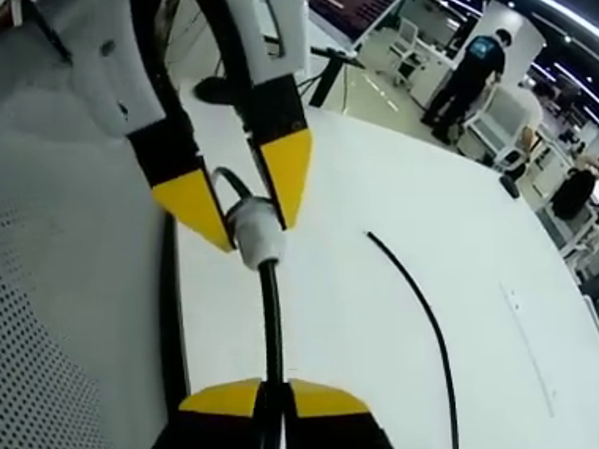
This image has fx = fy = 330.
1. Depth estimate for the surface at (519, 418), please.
I'd say 35.7 cm.
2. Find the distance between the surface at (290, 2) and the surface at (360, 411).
13.0 cm
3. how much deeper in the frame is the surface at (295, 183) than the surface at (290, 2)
Around 3.6 cm, I think.
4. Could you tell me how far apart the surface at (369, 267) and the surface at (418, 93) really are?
Roughly 469.3 cm in a straight line.
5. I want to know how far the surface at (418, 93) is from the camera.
Maybe 436.1 cm.
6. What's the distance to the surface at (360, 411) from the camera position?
That's 8.3 cm.
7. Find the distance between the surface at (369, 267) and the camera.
42.9 cm from the camera.
